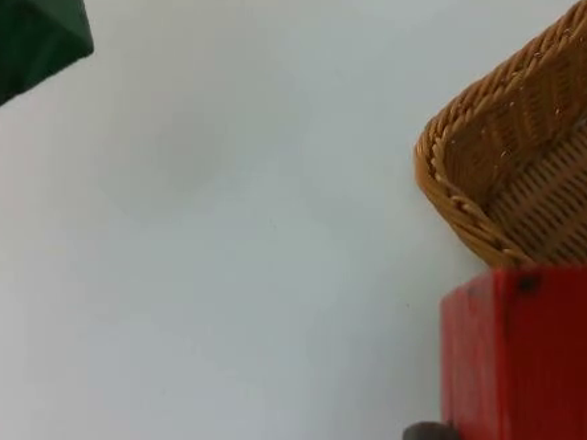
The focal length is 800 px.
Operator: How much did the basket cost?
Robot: The photo doesn't show what the basket cost, so I can't tell.
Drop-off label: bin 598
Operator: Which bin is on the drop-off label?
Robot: The label says bin 598.
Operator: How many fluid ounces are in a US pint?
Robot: 16 US fluid ounces
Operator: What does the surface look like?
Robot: It is a plain, smooth, whitish surface.
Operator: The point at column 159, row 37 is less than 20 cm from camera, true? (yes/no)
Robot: No.
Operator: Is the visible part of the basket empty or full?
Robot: It looks empty.
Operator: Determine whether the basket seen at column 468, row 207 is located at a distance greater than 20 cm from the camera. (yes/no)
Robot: Yes.
